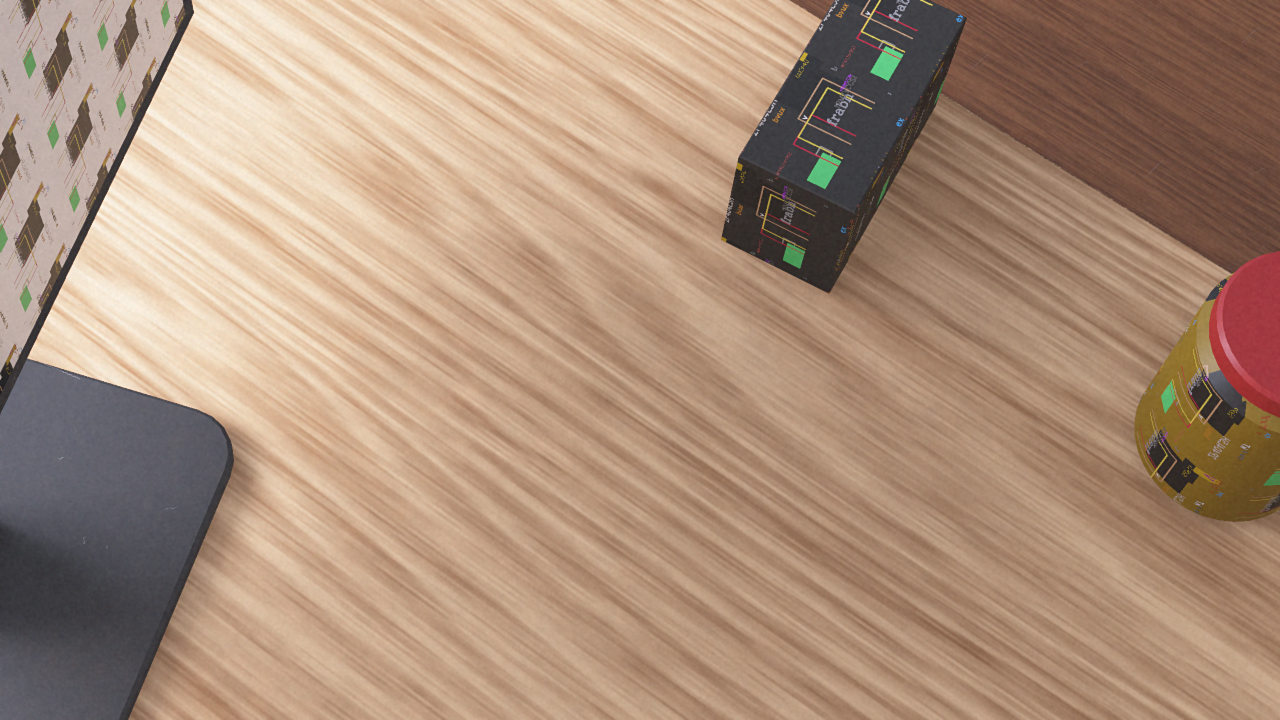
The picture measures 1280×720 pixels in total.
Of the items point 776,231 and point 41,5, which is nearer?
point 41,5

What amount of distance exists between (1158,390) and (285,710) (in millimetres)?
435

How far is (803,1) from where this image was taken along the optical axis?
2.022 meters

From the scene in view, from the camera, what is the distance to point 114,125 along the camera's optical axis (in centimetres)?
93.9

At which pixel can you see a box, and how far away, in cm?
(839, 134), 101.1 cm

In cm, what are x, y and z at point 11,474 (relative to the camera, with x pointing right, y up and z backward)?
(-29.3, -5.3, -98.0)

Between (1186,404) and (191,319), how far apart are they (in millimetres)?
479

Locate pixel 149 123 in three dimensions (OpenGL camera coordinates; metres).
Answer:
(-0.253, 0.122, -1.082)

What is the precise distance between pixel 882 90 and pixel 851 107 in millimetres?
19

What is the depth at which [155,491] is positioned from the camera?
0.982m

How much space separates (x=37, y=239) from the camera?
88.7cm

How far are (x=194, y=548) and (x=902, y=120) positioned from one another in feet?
1.290

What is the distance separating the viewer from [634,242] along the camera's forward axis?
107.1 centimetres

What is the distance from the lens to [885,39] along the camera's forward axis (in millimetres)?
1038

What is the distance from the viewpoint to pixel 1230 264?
6.313ft

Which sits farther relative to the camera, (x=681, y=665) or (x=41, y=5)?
(x=681, y=665)

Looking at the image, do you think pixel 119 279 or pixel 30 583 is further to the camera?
pixel 119 279

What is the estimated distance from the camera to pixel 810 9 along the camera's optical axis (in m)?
2.018
